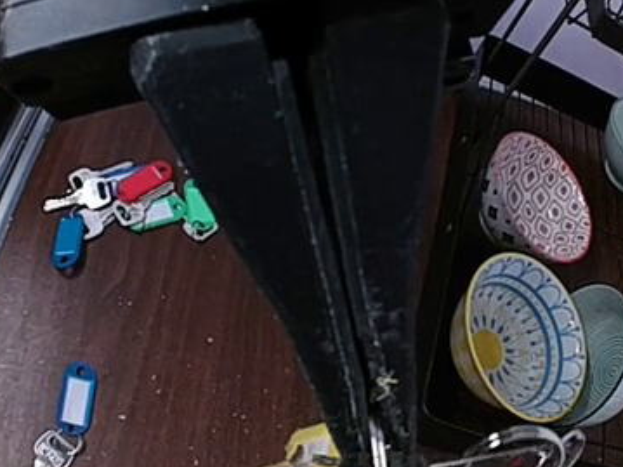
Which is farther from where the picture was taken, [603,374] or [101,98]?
[603,374]

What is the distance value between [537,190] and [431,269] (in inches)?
4.73

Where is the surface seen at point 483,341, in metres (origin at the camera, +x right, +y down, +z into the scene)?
(0.126, 0.082, 0.422)

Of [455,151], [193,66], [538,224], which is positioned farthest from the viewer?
[455,151]

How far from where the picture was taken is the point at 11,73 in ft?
0.25

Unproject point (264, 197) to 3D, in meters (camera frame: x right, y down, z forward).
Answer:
(-0.007, -0.005, 0.083)

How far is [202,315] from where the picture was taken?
0.41 m

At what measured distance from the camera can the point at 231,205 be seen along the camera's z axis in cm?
8.3

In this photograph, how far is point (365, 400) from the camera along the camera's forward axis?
0.305 feet

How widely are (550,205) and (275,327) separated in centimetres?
25.1

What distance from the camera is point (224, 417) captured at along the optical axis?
0.38 metres

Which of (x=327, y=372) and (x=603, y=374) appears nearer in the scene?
(x=327, y=372)

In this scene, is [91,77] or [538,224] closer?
[91,77]

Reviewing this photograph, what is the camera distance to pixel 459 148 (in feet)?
1.64

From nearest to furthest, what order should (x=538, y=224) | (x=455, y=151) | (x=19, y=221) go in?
(x=19, y=221)
(x=538, y=224)
(x=455, y=151)

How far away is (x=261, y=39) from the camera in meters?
0.08

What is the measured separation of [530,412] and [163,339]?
25.4cm

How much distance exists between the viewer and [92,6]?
0.08 m

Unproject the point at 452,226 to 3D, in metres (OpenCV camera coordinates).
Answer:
(0.106, -0.005, 0.437)

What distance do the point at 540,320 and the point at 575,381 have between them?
57mm

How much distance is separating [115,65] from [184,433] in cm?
32.8

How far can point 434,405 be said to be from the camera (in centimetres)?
41.0

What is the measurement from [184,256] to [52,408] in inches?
5.84
